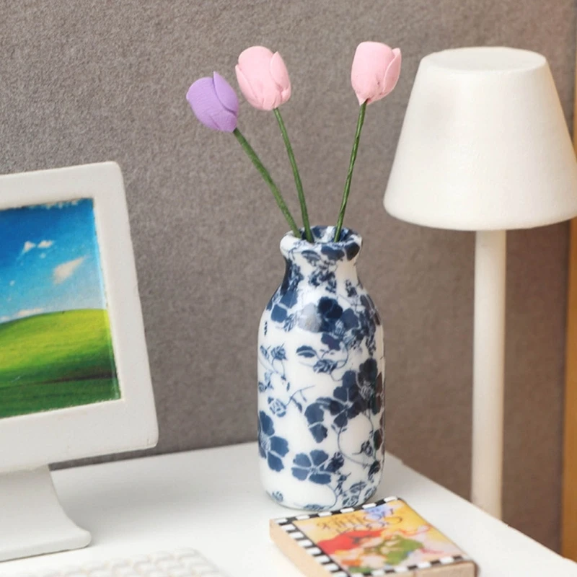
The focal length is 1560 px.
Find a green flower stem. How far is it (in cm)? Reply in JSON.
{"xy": [350, 172], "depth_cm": 15.5}
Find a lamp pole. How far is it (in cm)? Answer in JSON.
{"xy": [488, 368], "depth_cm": 17.3}
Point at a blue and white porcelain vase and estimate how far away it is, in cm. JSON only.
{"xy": [321, 378], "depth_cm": 15.3}
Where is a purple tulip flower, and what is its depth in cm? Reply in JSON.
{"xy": [214, 103], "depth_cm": 15.0}
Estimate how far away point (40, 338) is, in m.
0.148
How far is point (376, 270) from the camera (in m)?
0.181
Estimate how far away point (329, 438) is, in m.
0.154
